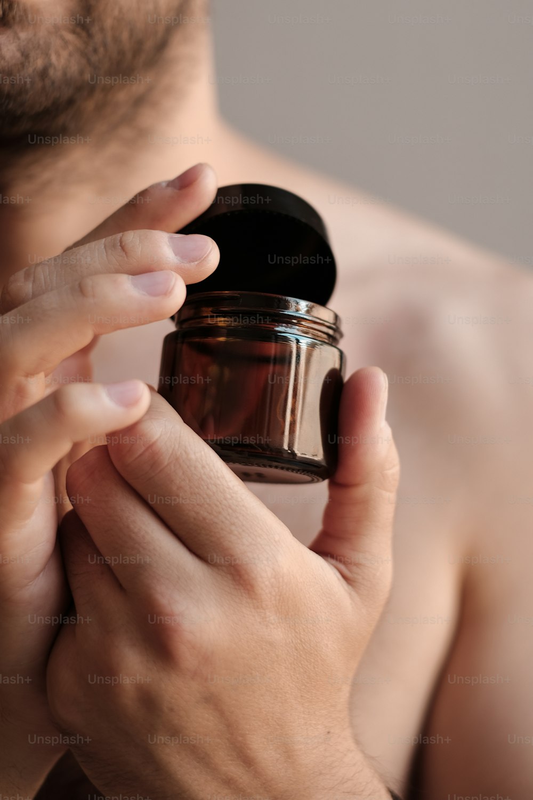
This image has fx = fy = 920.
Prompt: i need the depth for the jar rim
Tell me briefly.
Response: Maybe 266mm.

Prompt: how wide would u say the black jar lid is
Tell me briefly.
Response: 48mm

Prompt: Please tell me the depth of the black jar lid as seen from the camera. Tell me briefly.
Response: 305mm, roughly.

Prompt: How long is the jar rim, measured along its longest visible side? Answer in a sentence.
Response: It's 45mm long.

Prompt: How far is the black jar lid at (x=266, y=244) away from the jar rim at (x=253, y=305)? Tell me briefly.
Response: roughly 46mm

